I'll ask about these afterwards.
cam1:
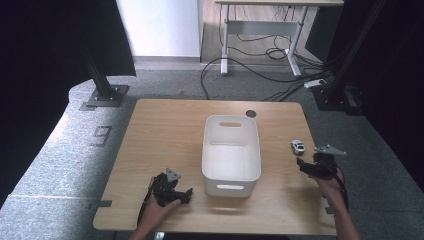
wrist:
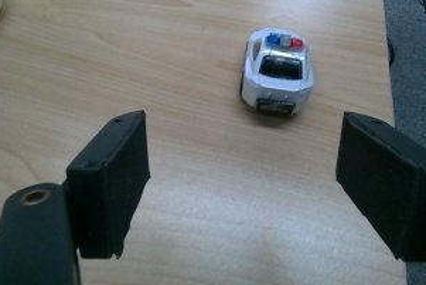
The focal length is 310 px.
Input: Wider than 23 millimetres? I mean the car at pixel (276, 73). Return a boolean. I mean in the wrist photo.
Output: true
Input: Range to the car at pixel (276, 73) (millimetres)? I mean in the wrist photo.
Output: approximately 173 millimetres
